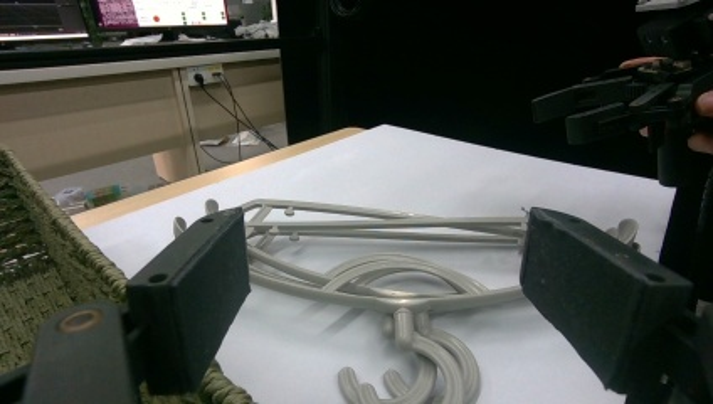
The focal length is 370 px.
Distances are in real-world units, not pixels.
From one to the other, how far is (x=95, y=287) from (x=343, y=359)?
0.160 m

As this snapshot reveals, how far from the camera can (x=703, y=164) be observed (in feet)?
1.020

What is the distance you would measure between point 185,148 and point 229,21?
811 millimetres

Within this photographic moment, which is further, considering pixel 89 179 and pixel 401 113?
pixel 89 179

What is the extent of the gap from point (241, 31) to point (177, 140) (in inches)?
30.73

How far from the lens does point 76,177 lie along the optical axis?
209.9cm

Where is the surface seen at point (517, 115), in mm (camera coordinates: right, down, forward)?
(462, -250, 1048)

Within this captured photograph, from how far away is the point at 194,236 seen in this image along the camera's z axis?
8.3 cm

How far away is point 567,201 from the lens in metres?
0.471

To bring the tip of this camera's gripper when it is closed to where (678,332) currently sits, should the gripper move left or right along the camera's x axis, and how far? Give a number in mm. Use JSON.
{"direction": "right", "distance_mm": 47}

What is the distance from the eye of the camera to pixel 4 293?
1.022 ft

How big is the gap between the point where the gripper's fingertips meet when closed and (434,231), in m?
0.304

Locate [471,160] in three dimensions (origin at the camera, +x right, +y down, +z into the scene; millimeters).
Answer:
(188, -68, 598)

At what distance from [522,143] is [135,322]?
113.7cm

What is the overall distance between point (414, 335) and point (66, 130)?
159.6 centimetres

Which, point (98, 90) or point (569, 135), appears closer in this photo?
point (569, 135)

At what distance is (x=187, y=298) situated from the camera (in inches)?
2.71

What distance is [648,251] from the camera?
371mm

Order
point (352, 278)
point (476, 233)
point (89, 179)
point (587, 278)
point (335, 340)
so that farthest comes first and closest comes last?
point (89, 179), point (476, 233), point (352, 278), point (335, 340), point (587, 278)

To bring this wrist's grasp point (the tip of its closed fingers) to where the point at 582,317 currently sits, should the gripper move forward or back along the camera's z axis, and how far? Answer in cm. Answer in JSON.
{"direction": "back", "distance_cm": 3.5}

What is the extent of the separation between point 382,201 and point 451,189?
10.2cm

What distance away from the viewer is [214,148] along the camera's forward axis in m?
2.418

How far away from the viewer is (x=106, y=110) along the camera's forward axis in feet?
4.614

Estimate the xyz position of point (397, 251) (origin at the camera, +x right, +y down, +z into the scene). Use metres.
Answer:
(0.042, 0.051, 0.376)

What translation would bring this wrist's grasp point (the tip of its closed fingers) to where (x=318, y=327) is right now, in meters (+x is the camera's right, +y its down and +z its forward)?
(-0.039, 0.090, 0.171)

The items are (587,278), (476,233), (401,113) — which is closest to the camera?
(587,278)
